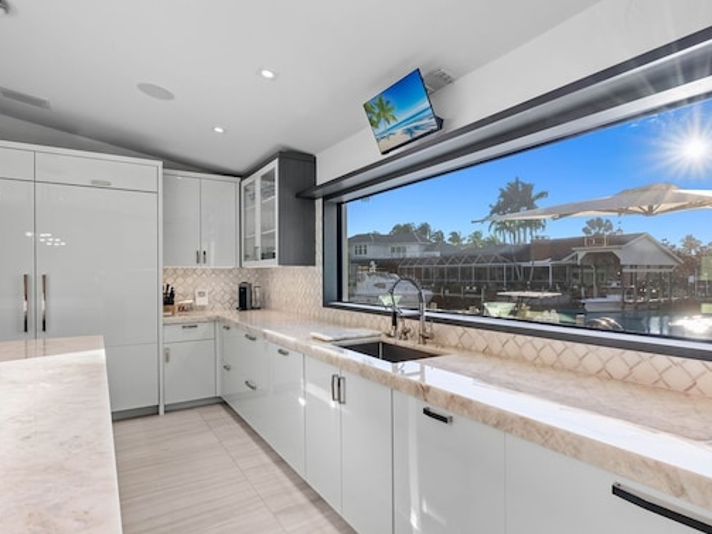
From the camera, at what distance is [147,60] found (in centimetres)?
274

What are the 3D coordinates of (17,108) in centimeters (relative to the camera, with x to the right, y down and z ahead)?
(-284, -134, 378)

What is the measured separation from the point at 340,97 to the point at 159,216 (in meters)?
2.27

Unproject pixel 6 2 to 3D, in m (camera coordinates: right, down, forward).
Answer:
(-1.88, -1.43, 2.43)

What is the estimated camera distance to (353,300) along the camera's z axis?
3618mm

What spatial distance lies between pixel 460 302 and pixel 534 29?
4.81ft

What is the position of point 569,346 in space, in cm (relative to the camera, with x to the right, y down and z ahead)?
(90, 33, 167)

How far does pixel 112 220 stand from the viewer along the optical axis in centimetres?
384

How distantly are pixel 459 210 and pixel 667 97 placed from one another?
4.18 ft

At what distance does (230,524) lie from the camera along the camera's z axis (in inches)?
89.1

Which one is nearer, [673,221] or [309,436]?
[673,221]

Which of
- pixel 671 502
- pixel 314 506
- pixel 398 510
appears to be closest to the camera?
pixel 671 502

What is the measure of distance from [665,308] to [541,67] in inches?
43.9

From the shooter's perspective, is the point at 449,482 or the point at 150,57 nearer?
the point at 449,482

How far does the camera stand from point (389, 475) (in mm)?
1724

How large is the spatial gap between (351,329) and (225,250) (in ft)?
7.12

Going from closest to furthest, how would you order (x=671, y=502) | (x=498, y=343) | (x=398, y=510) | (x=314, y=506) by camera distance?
(x=671, y=502), (x=398, y=510), (x=498, y=343), (x=314, y=506)

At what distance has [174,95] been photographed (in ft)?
10.4

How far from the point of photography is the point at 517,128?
6.19 ft

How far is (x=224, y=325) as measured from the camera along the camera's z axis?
13.7 ft

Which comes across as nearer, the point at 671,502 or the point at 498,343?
the point at 671,502

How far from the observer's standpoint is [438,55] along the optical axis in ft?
6.63

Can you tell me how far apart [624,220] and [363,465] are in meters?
1.59
